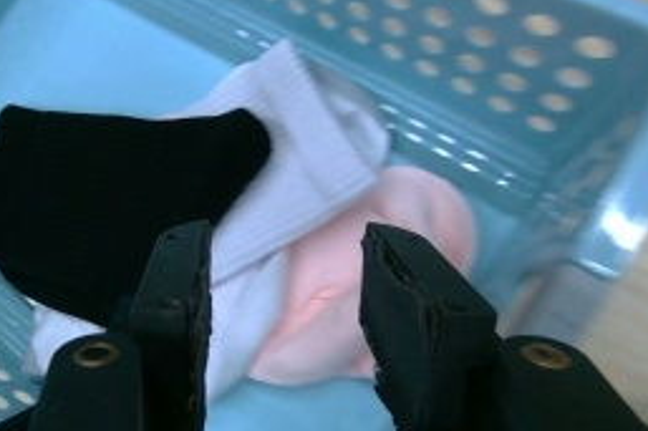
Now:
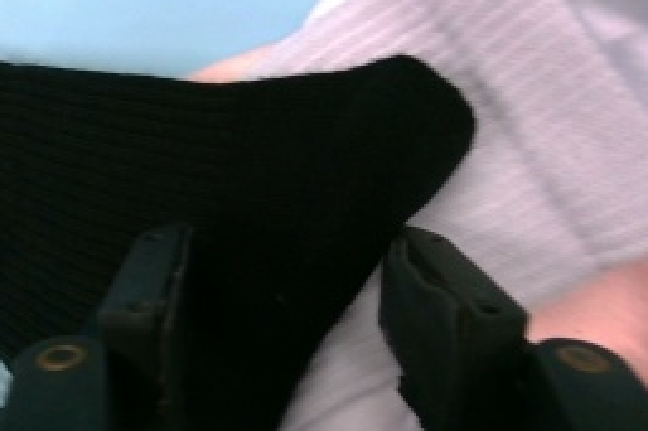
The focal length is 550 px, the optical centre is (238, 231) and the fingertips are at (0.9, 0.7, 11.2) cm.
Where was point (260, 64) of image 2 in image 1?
[180, 114]
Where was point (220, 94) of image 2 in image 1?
[155, 125]
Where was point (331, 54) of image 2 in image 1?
[214, 110]
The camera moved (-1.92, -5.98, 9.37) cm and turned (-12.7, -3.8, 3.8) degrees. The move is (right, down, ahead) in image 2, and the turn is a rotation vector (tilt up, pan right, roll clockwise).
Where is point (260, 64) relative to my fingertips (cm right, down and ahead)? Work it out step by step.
Match in image 1: (180, 114)
Lens distortion: small
With the camera's turn undone = (180, 114) rotated by (12.7, 3.8, -3.8) degrees = (201, -18)
Parallax in y = -18 - 64 = -82 px
Pixels from centre = -18 - 231 = -249 px
Depth = (focal length * move down - pixels from centre * move ahead) / parallax = (550 * (-5.98) - (-249) * 9.37) / (-82) = (-3289 - (-2333.13)) / (-82) = -955.87 / (-82) = 11.7 cm
Right of the camera = (x - centre x) * depth / focal length = (260 - 238) * 11.7 / 550 = 0.5 cm
Down from the camera = (y - centre y) * depth / focal length = (64 - 231) * 11.7 / 550 = -3.6 cm
Offset = (right, down, depth) - fingertips = (0.5, -3.6, 11.7) - (0.9, 0.7, 11.2) = (-0.4, -4.3, 0.5) cm
Would the fingertips close on that exact spot? no
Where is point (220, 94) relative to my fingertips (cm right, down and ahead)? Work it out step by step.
Match in image 1: (155, 125)
Lens distortion: small
With the camera's turn undone = (155, 125) rotated by (12.7, 3.8, -3.8) degrees = (176, -3)
Parallax in y = -3 - 94 = -97 px
Pixels from centre = -3 - 231 = -234 px
Depth = (focal length * move down - pixels from centre * move ahead) / parallax = (550 * (-5.98) - (-234) * 9.37) / (-97) = (-3289 - (-2192.58)) / (-97) = -1096.42 / (-97) = 11.3 cm
Right of the camera = (x - centre x) * depth / focal length = (220 - 238) * 11.3 / 550 = -0.4 cm
Down from the camera = (y - centre y) * depth / focal length = (94 - 231) * 11.3 / 550 = -2.8 cm
Offset = (right, down, depth) - fingertips = (-0.4, -2.8, 11.3) - (0.9, 0.7, 11.2) = (-1.3, -3.5, 0.1) cm
Would the fingertips close on that exact spot? no
